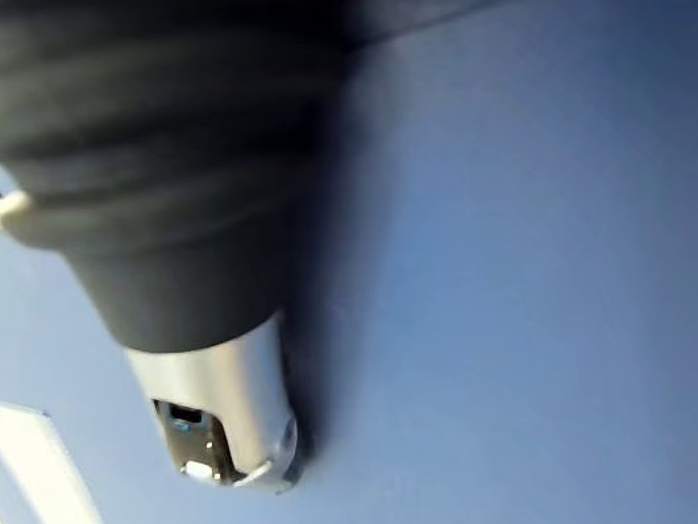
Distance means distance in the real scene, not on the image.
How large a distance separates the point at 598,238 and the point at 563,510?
0.09 meters

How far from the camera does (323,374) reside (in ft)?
0.32

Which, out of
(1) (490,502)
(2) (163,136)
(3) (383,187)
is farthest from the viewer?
(1) (490,502)

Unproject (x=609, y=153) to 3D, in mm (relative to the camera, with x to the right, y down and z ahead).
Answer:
(41, -17, 64)

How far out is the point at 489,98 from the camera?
65 mm

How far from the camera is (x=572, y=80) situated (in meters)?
0.06

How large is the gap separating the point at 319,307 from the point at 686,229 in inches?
2.66

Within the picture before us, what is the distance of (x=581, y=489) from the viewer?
106 mm

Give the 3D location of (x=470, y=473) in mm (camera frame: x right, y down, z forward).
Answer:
(33, 58, 111)

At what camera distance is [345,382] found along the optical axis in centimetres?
9.5

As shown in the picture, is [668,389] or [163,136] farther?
[668,389]

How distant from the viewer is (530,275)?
0.250 feet

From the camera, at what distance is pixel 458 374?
9.9 cm

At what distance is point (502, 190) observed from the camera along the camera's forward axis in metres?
0.07

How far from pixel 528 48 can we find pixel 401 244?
0.04m

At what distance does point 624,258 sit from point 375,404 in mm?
60

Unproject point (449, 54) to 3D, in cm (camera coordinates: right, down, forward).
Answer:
(1.6, -3.4, 6.6)

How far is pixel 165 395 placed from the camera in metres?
0.08

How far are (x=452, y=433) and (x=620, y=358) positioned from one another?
4.2cm

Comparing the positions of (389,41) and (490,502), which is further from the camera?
(490,502)

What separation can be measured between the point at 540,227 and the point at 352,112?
0.128 feet

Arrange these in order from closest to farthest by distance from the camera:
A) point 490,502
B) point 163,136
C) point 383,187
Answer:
point 163,136
point 383,187
point 490,502

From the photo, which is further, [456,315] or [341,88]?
[456,315]
